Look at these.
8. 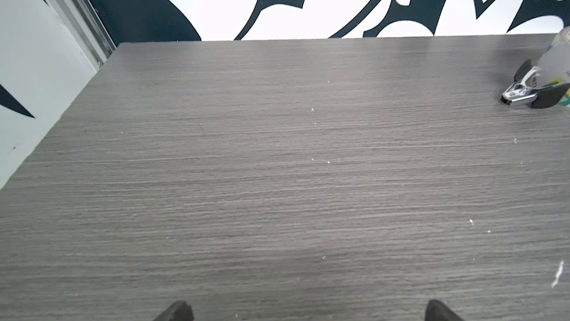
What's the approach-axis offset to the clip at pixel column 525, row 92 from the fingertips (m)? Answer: 0.21 m.
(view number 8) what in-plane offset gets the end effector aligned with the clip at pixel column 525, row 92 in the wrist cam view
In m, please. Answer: 0.25 m to the right, then 0.05 m up.
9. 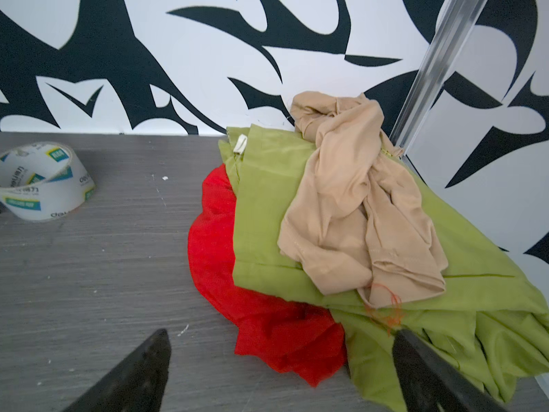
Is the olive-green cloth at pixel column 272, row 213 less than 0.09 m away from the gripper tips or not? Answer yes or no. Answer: No.
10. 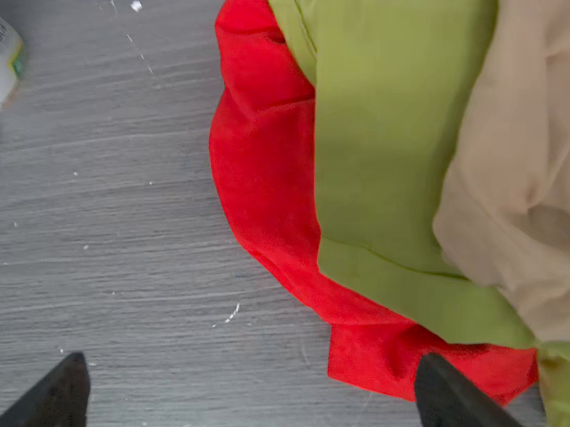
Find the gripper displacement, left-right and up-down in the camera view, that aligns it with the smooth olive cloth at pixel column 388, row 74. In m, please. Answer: 0.05 m to the right, then 0.06 m up.
